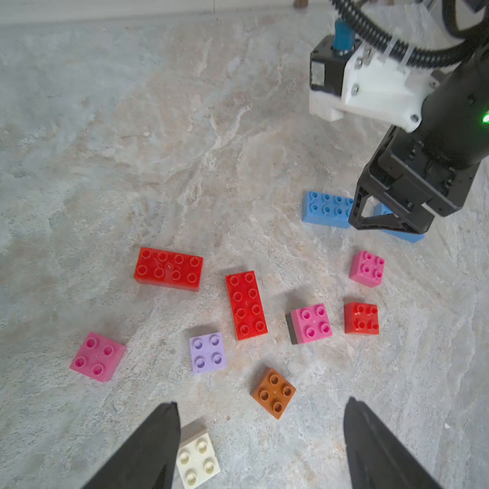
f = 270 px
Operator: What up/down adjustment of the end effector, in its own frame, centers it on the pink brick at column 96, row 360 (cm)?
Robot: You'd move 9.3 centimeters down.
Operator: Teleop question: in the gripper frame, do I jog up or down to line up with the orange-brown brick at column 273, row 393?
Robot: It's down.
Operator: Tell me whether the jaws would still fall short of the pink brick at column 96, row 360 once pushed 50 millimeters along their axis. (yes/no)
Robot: Yes
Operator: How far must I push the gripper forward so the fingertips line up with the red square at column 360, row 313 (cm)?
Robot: About 17.8 centimeters along the axis.
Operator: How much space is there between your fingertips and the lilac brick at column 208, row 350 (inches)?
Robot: Around 6.7 inches to the lilac brick at column 208, row 350.
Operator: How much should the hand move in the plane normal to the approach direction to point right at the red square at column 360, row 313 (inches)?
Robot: The gripper should go 4.2 inches to the right and 3.9 inches down.
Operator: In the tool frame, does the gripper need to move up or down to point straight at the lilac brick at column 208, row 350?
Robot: Move the gripper down.
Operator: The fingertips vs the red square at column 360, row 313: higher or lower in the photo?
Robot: The fingertips are lower in the photo.
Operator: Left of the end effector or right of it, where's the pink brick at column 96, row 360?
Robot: It's left for the pink brick at column 96, row 360.
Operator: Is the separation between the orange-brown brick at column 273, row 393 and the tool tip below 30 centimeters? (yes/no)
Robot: Yes
